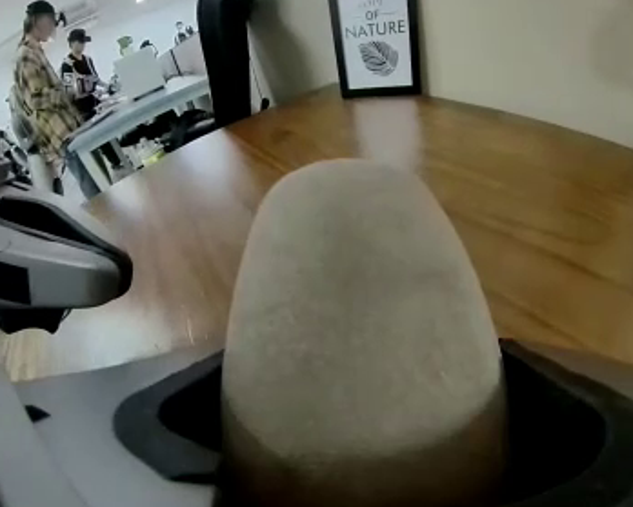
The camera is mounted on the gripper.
Which is at a greater distance from the camera, the spot at pixel (539,186) or the spot at pixel (304,102)?
The spot at pixel (304,102).
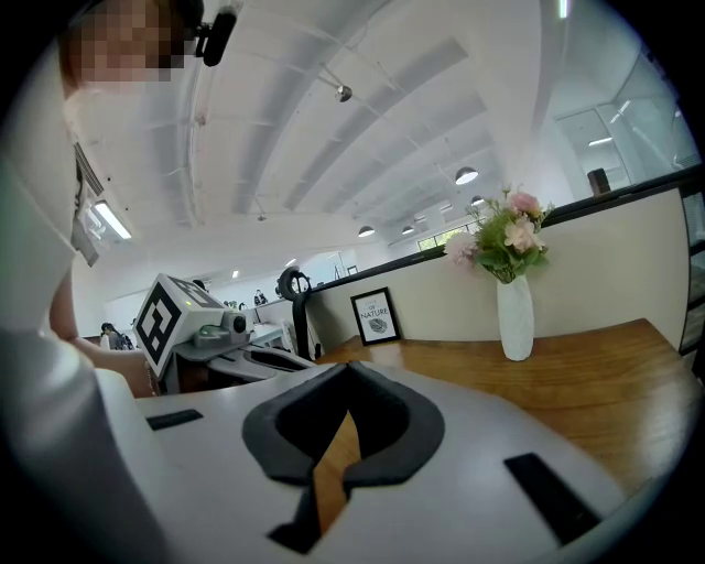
Which is at a greater distance from the camera, the spot at pixel (262,242) or the spot at pixel (403,230)?
The spot at pixel (403,230).
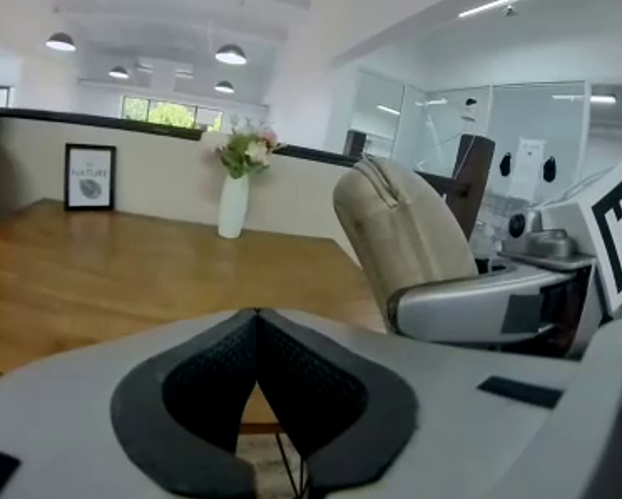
Which is at a greater distance from the camera, the spot at pixel (161,102) or the spot at pixel (296,225)?
The spot at pixel (161,102).
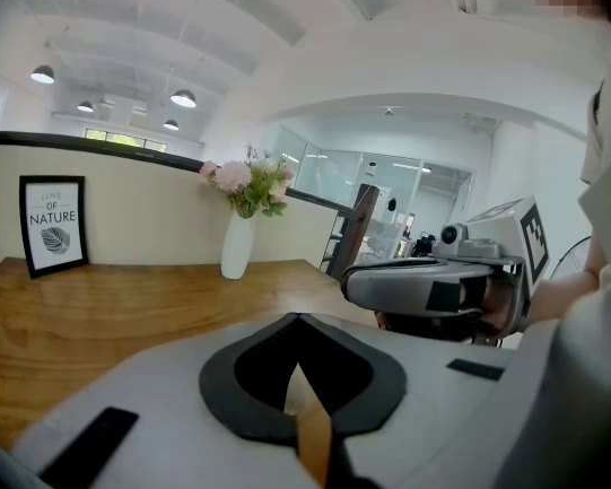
Which is at a greater distance from the camera, the spot at pixel (345,180) or the spot at pixel (214,198)?
The spot at pixel (345,180).
